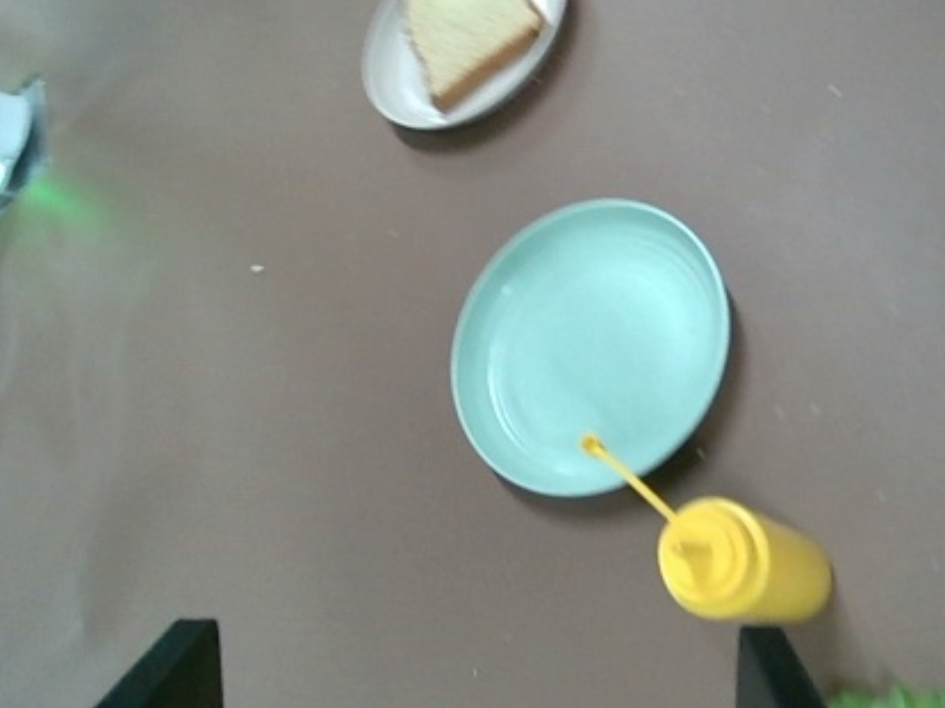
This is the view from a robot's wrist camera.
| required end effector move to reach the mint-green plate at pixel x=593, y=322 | Right 4.7 centimetres; up 1.2 centimetres; forward 43.3 centimetres |
